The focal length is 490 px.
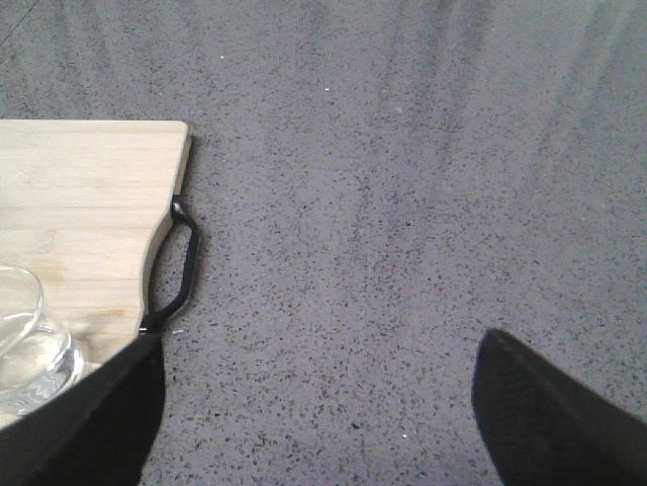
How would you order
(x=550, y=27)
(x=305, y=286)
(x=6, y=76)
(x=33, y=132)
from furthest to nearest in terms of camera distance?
(x=550, y=27)
(x=6, y=76)
(x=33, y=132)
(x=305, y=286)

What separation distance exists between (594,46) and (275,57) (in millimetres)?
352

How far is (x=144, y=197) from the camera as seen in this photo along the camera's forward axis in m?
0.339

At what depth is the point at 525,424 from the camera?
0.096 m

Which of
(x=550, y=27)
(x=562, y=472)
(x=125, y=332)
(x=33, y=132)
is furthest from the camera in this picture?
(x=550, y=27)

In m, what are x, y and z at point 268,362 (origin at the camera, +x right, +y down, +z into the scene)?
(-0.033, 0.073, 0.279)

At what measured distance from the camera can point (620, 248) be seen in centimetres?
35.0

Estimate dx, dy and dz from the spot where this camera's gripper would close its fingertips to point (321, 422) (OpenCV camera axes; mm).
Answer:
(-4, 67, 141)

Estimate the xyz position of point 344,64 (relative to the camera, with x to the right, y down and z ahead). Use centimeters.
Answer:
(1.7, -17.1, 50.4)

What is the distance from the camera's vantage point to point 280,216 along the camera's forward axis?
357mm

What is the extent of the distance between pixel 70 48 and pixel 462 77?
0.394 meters

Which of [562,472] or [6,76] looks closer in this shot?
[562,472]

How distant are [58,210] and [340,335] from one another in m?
0.204

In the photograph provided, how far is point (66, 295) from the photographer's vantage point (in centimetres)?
28.4

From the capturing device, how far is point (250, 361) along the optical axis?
279 mm

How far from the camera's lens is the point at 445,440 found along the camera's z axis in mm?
255

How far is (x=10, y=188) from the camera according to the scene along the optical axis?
1.120 feet

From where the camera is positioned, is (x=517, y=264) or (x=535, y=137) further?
(x=535, y=137)

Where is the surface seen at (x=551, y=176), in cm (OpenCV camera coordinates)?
(17.9, -4.5, 39.8)

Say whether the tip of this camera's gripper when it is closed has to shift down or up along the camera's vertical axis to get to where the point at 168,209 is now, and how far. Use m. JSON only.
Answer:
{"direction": "up", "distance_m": 0.048}

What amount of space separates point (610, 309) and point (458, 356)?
0.108 meters

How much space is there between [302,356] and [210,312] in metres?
0.063

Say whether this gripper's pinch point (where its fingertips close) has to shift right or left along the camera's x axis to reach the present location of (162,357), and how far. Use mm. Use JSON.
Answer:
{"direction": "left", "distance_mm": 39}

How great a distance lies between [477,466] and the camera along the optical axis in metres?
0.248

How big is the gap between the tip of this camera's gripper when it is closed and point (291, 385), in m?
0.163

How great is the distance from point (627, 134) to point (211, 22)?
0.433m

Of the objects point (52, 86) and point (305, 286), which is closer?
point (305, 286)
